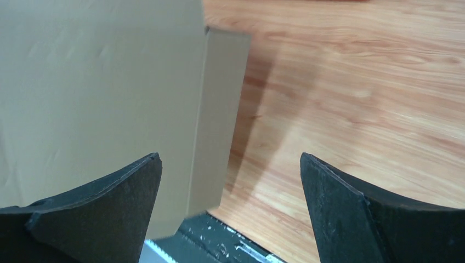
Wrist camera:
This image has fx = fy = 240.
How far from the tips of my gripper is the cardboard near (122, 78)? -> 14.8 centimetres
